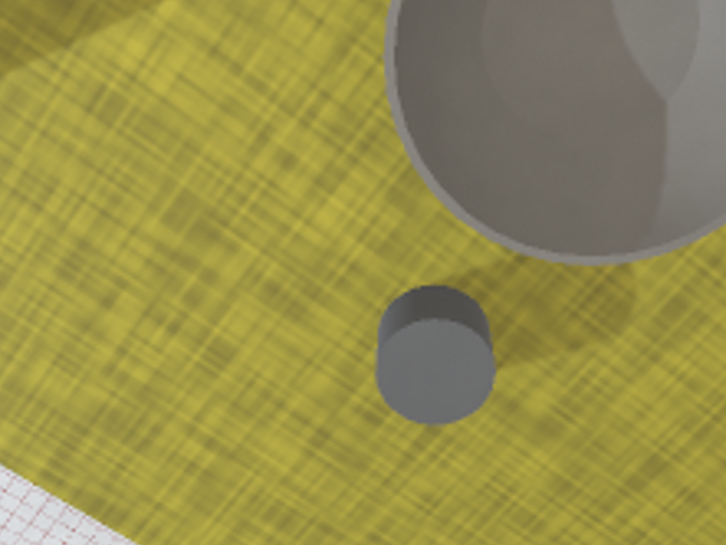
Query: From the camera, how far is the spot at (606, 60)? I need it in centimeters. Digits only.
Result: 33.6
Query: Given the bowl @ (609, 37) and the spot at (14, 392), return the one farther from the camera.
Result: spot at (14, 392)
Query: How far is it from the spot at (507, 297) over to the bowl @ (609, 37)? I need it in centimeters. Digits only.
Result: 9.4
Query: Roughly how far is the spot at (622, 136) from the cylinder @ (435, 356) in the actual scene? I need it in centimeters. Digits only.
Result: 9.3
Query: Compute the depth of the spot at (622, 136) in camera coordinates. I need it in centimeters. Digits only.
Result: 34.4
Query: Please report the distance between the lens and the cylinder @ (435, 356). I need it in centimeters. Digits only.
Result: 35.3
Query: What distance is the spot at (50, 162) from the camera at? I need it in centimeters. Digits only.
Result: 36.2
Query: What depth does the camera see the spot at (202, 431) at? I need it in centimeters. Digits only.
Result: 40.0
